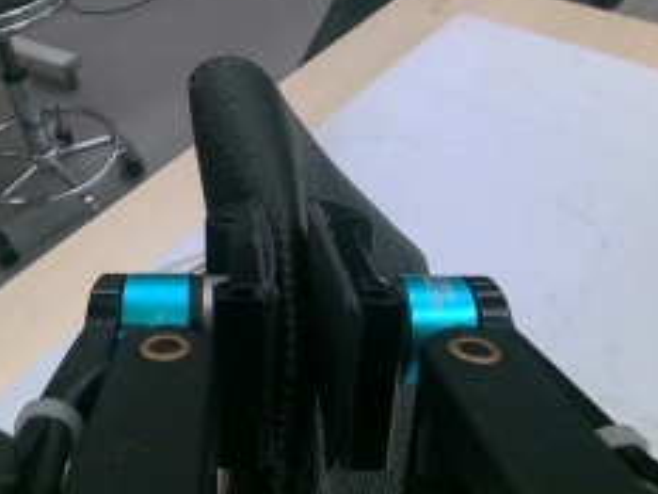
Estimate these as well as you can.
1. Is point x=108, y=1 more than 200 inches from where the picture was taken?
no
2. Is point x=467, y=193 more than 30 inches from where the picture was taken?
no
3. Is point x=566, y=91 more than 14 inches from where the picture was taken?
yes
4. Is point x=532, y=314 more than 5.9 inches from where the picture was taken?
yes
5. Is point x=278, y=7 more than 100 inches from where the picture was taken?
no
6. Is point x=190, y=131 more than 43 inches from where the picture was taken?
yes
